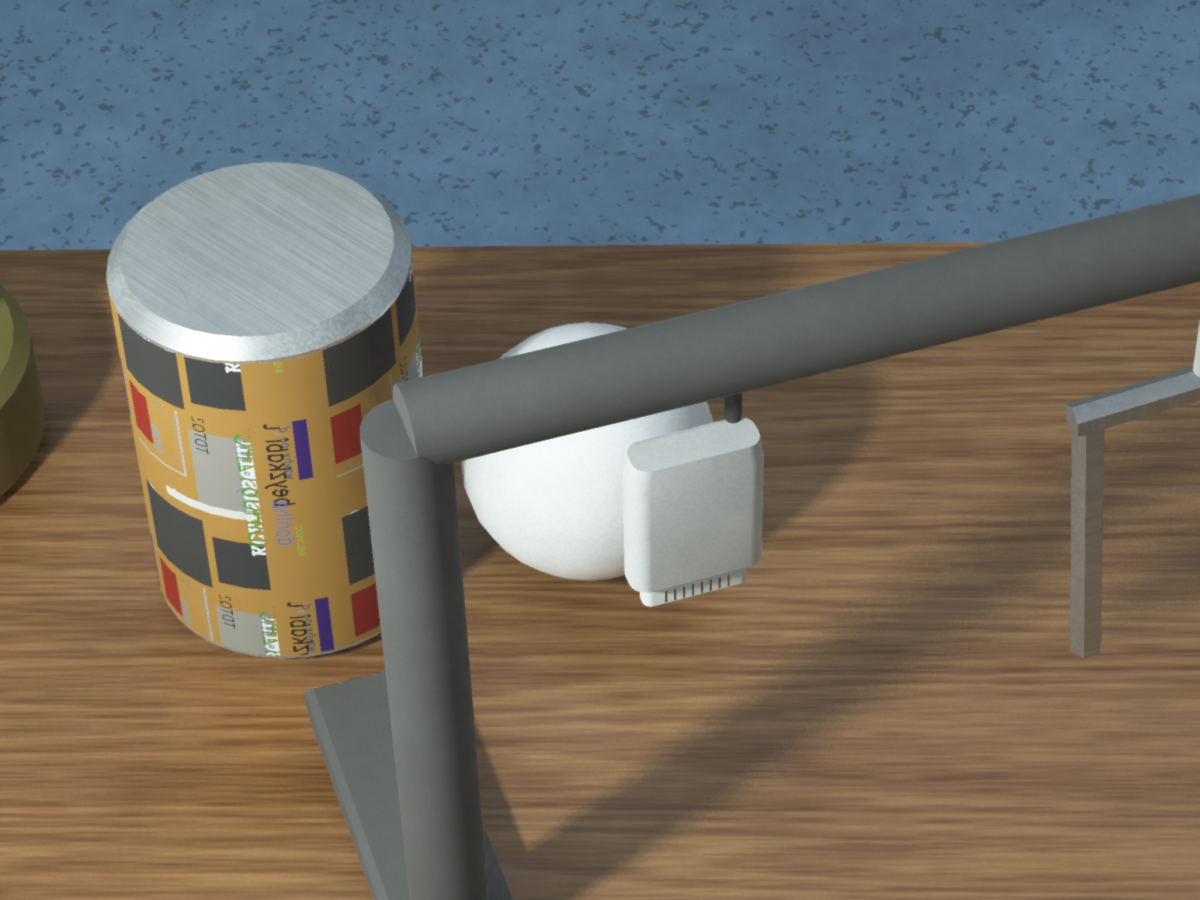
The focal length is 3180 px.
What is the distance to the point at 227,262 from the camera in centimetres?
76.3

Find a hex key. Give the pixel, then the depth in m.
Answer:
[1090,486], 0.711 m

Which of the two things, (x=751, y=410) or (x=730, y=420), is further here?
(x=751, y=410)

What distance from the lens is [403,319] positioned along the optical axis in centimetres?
76.7

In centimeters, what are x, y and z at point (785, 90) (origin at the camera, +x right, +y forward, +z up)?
(12.3, 210.8, 23.9)

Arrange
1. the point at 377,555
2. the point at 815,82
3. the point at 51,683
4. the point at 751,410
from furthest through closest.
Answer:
the point at 815,82, the point at 751,410, the point at 51,683, the point at 377,555

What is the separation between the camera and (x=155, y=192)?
6.714 ft

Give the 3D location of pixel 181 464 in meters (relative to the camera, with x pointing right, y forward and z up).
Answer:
(-0.102, 0.775, -0.004)

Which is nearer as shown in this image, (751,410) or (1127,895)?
(1127,895)

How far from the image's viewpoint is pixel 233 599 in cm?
80.1

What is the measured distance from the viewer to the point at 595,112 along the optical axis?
209.6cm

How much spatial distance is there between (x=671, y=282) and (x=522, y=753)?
0.606 ft

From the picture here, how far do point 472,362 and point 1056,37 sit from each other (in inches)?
51.73

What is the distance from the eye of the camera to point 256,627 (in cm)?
80.6

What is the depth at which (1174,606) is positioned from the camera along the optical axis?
32.43 inches

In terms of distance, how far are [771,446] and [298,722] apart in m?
0.158

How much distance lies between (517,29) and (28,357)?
1.336 metres

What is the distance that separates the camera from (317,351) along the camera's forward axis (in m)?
0.746

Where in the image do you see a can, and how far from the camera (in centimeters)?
[263, 395], 75.1 centimeters
